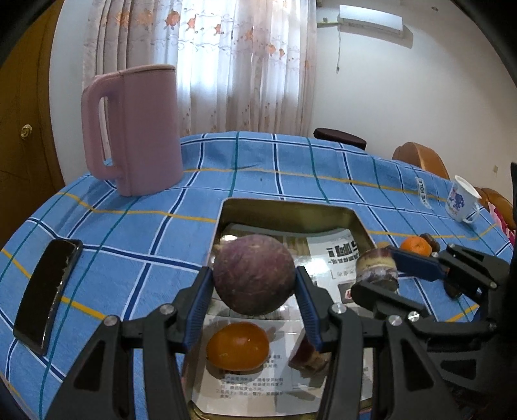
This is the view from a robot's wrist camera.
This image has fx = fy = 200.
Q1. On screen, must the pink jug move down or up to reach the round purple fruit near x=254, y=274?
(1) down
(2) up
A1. 1

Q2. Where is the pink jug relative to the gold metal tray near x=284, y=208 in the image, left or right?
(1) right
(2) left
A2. 2

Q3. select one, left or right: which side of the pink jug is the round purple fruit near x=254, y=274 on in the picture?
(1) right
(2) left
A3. 1

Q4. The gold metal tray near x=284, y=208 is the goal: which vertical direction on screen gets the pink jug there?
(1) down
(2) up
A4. 1

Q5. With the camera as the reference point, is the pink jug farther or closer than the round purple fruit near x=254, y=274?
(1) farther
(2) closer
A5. 1

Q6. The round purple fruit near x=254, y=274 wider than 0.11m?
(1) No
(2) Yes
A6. 1

